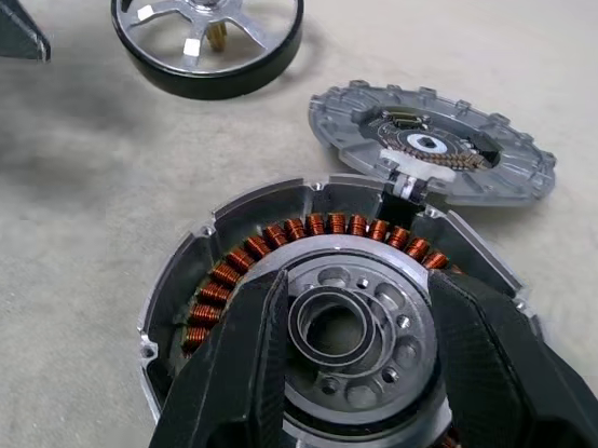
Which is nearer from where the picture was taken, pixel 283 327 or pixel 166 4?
pixel 283 327

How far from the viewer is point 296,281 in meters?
0.11

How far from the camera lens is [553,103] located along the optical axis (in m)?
0.21

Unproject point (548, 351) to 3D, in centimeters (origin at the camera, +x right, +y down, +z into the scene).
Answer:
(3.9, 2.0, 6.5)

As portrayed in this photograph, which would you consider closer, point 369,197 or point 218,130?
point 369,197

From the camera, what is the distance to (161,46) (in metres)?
0.21

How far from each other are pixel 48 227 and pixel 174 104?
0.247ft

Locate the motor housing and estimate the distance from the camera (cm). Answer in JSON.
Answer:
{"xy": [334, 355], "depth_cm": 10.1}

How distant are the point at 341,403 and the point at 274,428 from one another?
0.03 m

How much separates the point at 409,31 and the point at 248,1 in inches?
3.60

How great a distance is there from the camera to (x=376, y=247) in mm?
118

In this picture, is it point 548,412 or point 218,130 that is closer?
point 548,412

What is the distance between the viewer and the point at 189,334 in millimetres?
100

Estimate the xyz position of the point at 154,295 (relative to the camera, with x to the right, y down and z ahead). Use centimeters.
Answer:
(-3.3, 1.6, 9.8)

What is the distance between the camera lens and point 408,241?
0.410ft

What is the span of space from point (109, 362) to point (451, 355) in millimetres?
89

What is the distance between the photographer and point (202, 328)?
4.04 inches

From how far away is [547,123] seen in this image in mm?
199
